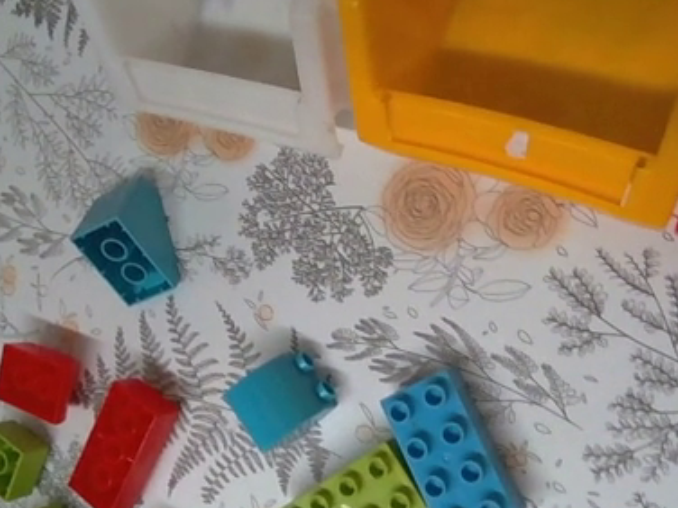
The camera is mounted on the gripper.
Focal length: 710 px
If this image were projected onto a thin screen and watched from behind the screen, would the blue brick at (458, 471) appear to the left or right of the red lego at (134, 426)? left
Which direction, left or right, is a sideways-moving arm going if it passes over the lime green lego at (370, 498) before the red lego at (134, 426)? left
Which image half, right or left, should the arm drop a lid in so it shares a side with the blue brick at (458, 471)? right
